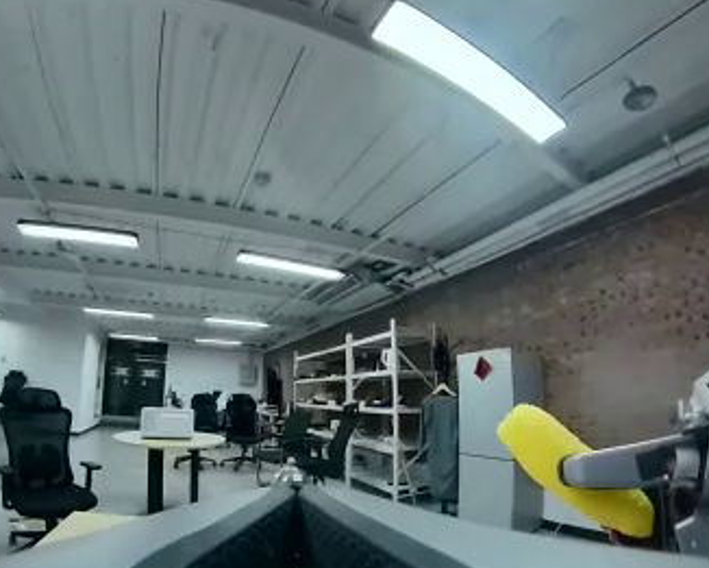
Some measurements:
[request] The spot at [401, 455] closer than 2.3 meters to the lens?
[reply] no
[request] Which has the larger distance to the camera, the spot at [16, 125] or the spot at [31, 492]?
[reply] the spot at [16, 125]
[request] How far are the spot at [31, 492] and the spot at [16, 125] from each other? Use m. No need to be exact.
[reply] ~2.6 meters
